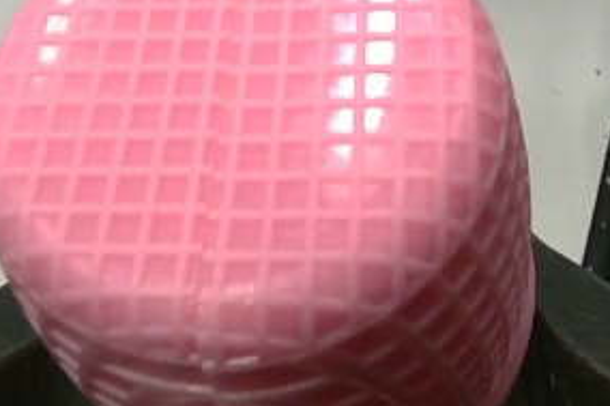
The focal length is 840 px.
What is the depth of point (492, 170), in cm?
6.6
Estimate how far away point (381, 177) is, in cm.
6.2
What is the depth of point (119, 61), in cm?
6.8
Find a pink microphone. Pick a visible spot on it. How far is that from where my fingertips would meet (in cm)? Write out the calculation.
Where the fingertips would meet: pixel (326, 198), depth ≈ 14.9 cm
Pink microphone: pixel (250, 155), depth ≈ 6.3 cm
Ahead = object depth − fingertip depth = 6.3 − 14.9 = -8.6 cm
Right of the fingertips ≈ -0.2 cm
Down from the fingertips ≈ -1.4 cm
Total distance = √(ahead² + right² + down²) = √((-8.6)² + (-0.2)² + (-1.4)²) = 8.7 cm
